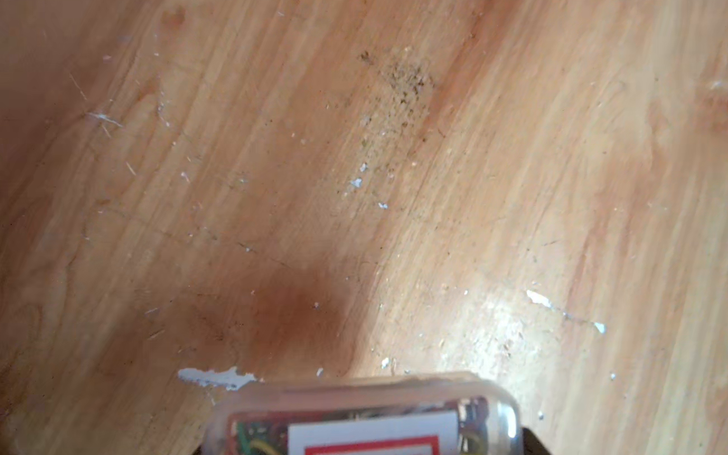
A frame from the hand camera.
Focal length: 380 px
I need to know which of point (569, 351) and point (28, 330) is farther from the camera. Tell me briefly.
Comparing how far point (569, 351) and point (28, 330) are from the camera, the farther is point (569, 351).
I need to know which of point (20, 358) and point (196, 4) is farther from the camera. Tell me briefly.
Comparing how far point (20, 358) and point (196, 4) are from the camera, the farther is point (196, 4).
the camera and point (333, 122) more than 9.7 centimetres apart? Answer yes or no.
yes
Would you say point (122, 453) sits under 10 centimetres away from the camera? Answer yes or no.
no
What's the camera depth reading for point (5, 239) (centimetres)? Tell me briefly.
Point (5, 239) has a depth from the camera of 13.9 centimetres.
